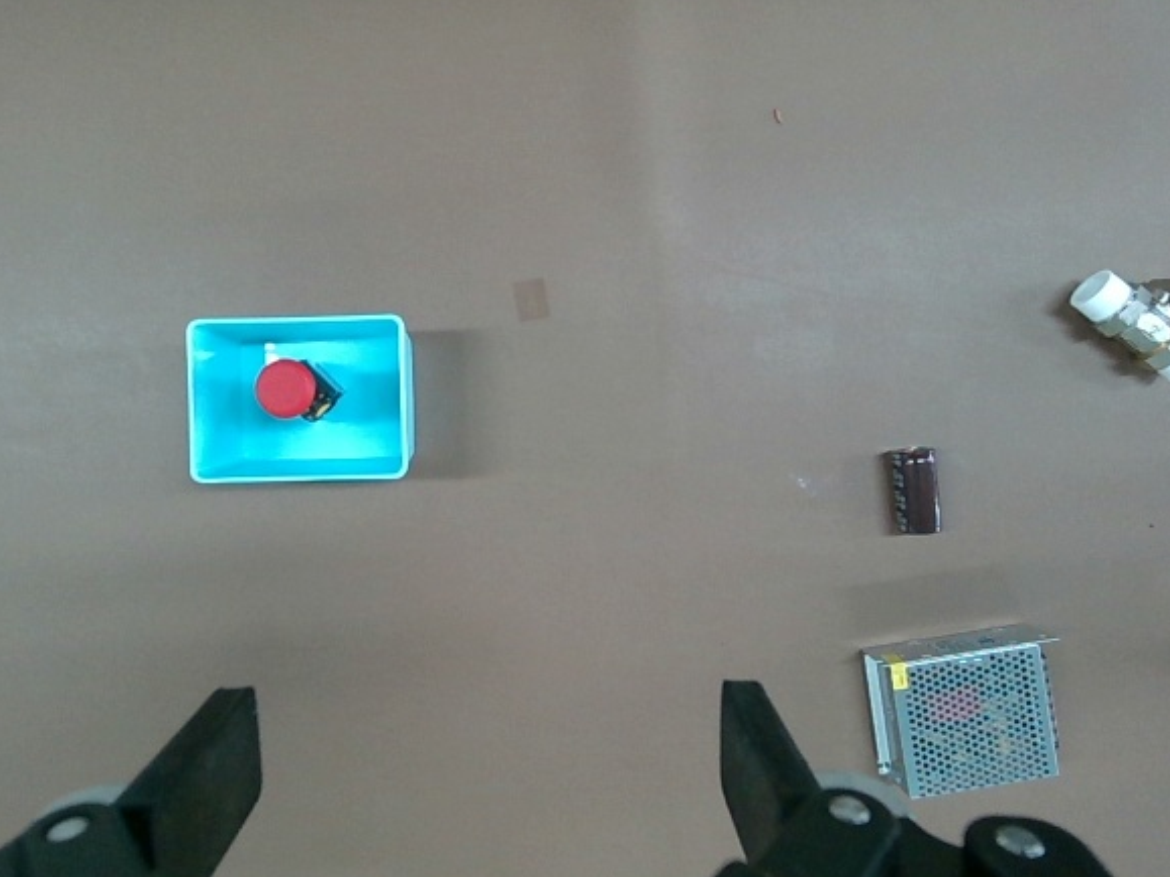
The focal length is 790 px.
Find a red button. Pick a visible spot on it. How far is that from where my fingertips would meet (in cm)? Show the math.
Where the fingertips would meet: pixel (494, 702), depth ≈ 16.4 cm
Red button: pixel (287, 386), depth ≈ 50.6 cm
Ahead = object depth − fingertip depth = 50.6 − 16.4 = 34.2 cm
Right of the fingertips ≈ -15.5 cm
Down from the fingertips ≈ -7.5 cm
Distance = √(ahead² + right² + down²) = √(34.2² + (-15.5)² + (-7.5)²) = 38.3 cm
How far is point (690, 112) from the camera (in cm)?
58.7
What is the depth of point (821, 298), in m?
0.59
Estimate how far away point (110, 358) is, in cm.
58.5
